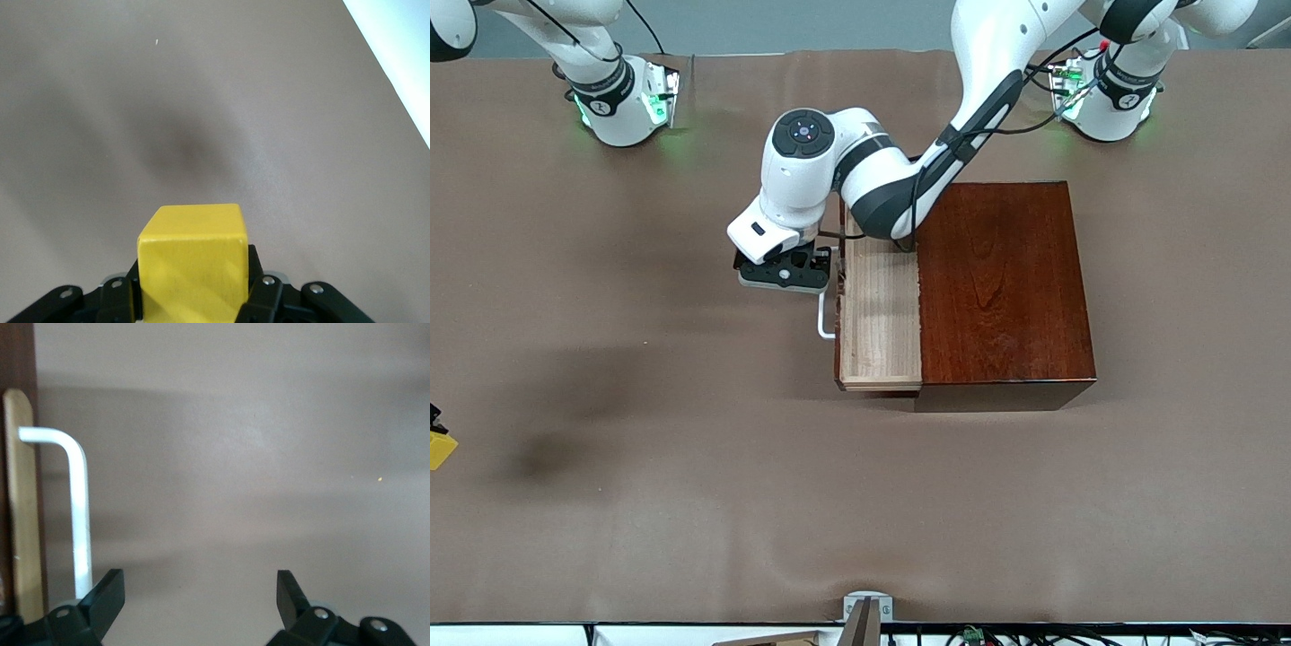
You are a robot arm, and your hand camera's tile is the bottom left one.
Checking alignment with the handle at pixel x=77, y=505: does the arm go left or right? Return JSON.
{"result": "left"}
